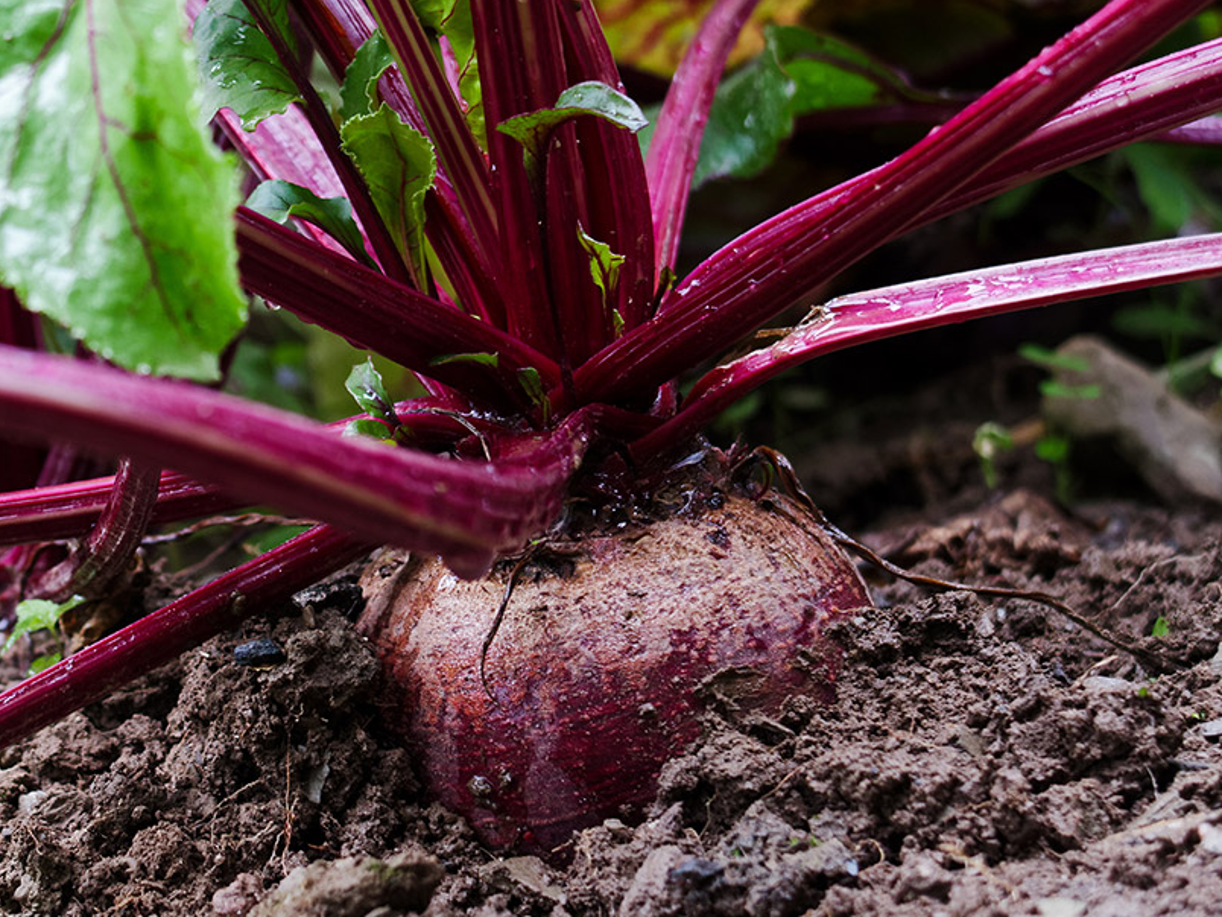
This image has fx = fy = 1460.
the magenta stem located at (137, 650) depth value	24.5 cm
the dark green leaf located at (789, 95) vs the beet root located at (605, 657) closest	the beet root
